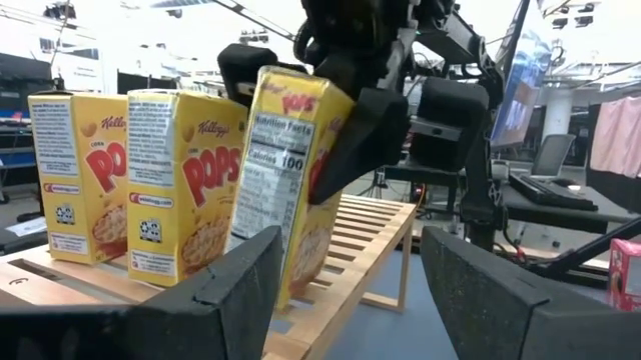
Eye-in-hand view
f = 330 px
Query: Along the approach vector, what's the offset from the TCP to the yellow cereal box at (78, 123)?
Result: 11.7 cm
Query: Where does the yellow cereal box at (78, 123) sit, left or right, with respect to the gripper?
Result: left
